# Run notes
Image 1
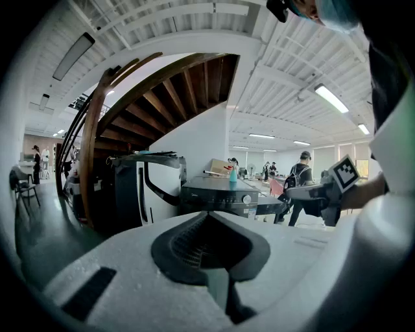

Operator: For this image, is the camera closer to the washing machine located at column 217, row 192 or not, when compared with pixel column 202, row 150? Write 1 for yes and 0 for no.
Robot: 1
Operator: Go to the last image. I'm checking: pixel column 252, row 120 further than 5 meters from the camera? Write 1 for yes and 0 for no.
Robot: 0
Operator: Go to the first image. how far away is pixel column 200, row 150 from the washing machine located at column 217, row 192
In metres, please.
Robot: The washing machine located at column 217, row 192 and pixel column 200, row 150 sit about 1.56 meters from each other.
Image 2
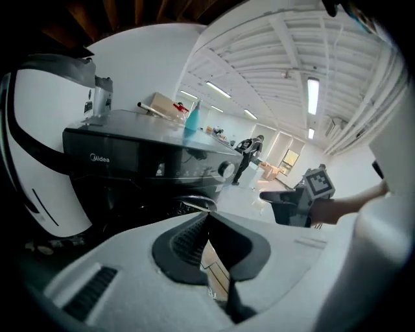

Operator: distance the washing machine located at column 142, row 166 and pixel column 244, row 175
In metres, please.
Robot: Taking depth into account, the washing machine located at column 142, row 166 and pixel column 244, row 175 are 2.90 meters apart.
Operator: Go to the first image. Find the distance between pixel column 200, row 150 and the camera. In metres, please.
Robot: Relative to the camera, pixel column 200, row 150 sits at a depth of 2.14 meters.
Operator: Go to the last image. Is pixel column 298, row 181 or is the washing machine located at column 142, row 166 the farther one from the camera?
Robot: Of pixel column 298, row 181 and the washing machine located at column 142, row 166, the one with the larger depth is pixel column 298, row 181.
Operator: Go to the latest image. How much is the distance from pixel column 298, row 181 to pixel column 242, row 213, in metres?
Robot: The 3D distance between pixel column 298, row 181 and pixel column 242, row 213 comes to 4.47 meters.
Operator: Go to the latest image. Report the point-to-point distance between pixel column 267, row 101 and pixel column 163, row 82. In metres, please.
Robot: From pixel column 267, row 101 to pixel column 163, row 82 it is 3.67 meters.
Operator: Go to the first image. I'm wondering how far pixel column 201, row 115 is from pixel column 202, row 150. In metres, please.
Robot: A straight line from pixel column 202, row 150 to pixel column 201, row 115 would be 0.82 meters long.
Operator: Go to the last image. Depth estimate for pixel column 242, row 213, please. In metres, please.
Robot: Relative to the camera, pixel column 242, row 213 sits at a depth of 1.78 meters.
